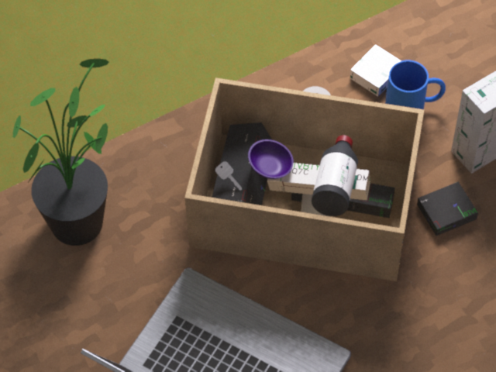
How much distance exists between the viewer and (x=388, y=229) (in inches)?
99.06

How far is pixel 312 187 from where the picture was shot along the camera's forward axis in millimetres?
2652

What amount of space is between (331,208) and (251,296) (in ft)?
0.742

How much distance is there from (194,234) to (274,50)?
1.508m

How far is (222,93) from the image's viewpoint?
8.892 feet

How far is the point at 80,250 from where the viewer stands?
8.843 ft

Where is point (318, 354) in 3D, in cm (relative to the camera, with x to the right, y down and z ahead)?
(12.3, 29.2, 256.7)

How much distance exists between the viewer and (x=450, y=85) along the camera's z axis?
2.884m

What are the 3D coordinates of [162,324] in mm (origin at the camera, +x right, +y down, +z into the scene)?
(-150, 242, 2601)

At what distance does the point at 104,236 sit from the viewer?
2.710m

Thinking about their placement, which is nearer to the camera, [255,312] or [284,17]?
[255,312]

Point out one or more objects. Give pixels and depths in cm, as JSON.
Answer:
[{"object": "mug", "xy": [411, 85], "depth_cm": 284.8}, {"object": "bowl", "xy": [270, 159], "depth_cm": 267.1}]

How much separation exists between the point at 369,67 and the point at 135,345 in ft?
2.381

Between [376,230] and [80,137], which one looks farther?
[80,137]

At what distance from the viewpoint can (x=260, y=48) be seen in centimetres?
408.5

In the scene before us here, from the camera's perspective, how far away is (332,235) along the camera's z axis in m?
2.562

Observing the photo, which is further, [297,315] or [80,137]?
[80,137]

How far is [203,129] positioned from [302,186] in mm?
205
